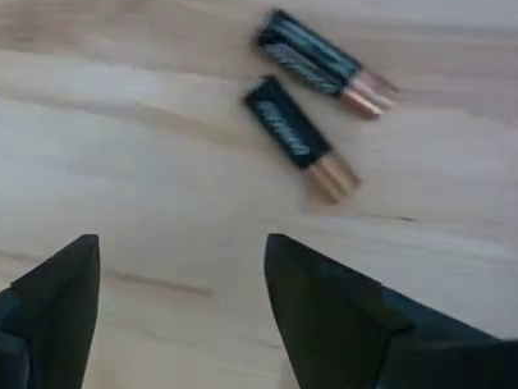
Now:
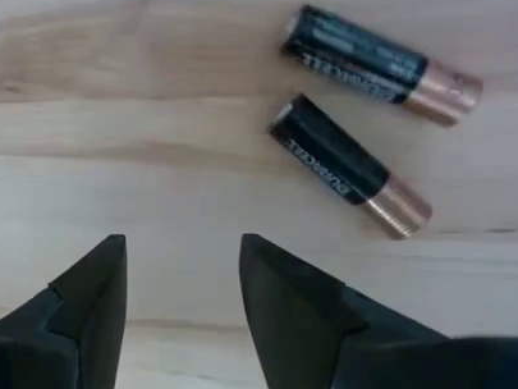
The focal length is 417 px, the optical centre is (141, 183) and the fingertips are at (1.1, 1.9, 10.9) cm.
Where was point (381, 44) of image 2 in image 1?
[330, 47]
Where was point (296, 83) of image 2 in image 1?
[262, 70]
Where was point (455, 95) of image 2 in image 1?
[377, 94]
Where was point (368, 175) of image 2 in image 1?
[315, 144]
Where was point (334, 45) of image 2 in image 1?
[296, 42]
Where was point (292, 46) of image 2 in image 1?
[263, 39]
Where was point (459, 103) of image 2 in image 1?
[380, 101]
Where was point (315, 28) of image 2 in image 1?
[283, 28]
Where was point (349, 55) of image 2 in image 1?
[306, 52]
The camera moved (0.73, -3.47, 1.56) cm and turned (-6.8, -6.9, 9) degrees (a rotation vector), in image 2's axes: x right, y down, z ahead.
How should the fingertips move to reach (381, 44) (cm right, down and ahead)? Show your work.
In image 1: (330, 47)
Lens distortion: small
Corrected for the turn = (330, 47) rotated by (6.8, 6.9, -9) degrees = (375, -57)
Disparity in y = -57 - 44 = -101 px
Pixels from centre = -57 - 183 = -240 px
Depth = (focal length * move down - pixels from centre * move ahead) / disparity = (417 * (-3.47) - (-240) * 1.56) / (-101) = (-1446.99 - (-374.4)) / (-101) = -1072.59 / (-101) = 10.6 cm
Right of the camera = (x - centre x) * depth / focal length = (381 - 141) * 10.6 / 417 = 6.1 cm
Down from the camera = (y - centre y) * depth / focal length = (44 - 183) * 10.6 / 417 = -3.5 cm
Offset = (right, down, depth) - fingertips = (6.1, -3.5, 10.6) - (1.1, 1.9, 10.9) = (5.0, -5.4, -0.3) cm
Would the fingertips close on that exact spot? no
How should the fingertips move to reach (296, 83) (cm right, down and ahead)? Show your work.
In image 1: (262, 70)
Lens distortion: small
Corrected for the turn = (262, 70) rotated by (6.8, 6.9, -9) degrees = (300, -15)
Disparity in y = -15 - 83 = -98 px
Pixels from centre = -15 - 183 = -198 px
Depth = (focal length * move down - pixels from centre * move ahead) / disparity = (417 * (-3.47) - (-198) * 1.56) / (-98) = (-1446.99 - (-308.88)) / (-98) = -1138.11 / (-98) = 11.6 cm
Right of the camera = (x - centre x) * depth / focal length = (296 - 141) * 11.6 / 417 = 4.3 cm
Down from the camera = (y - centre y) * depth / focal length = (83 - 183) * 11.6 / 417 = -2.8 cm
Offset = (right, down, depth) - fingertips = (4.3, -2.8, 11.6) - (1.1, 1.9, 10.9) = (3.2, -4.7, 0.7) cm
Would the fingertips close on that exact spot? no
